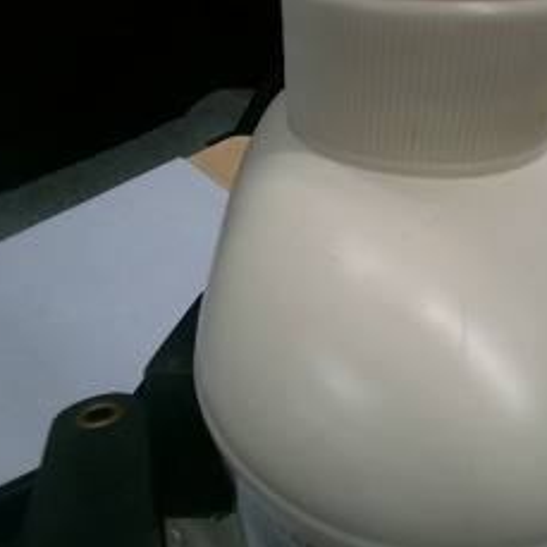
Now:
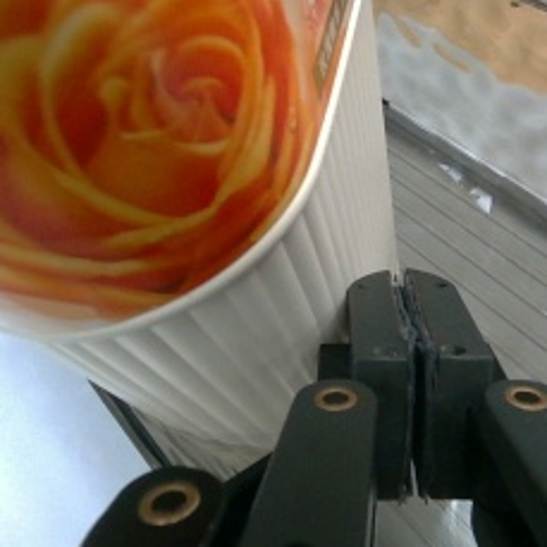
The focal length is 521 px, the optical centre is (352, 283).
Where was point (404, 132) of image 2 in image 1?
hidden
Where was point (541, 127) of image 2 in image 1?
hidden
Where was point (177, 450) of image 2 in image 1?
out of view
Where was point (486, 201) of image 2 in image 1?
hidden
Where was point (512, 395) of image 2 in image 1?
on the gripper
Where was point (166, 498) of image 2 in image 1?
on the gripper
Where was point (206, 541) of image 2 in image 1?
on the gripper
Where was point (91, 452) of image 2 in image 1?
out of view
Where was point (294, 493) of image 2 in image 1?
on the gripper
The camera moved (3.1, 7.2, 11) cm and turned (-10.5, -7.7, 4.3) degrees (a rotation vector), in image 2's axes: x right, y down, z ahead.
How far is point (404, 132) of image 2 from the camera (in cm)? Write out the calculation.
Same point in image 1: hidden, so can't triangulate
Estimated depth ≈ 23.0 cm
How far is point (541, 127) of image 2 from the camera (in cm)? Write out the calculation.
Same point in image 1: hidden, so can't triangulate
Estimated depth ≈ 18.0 cm
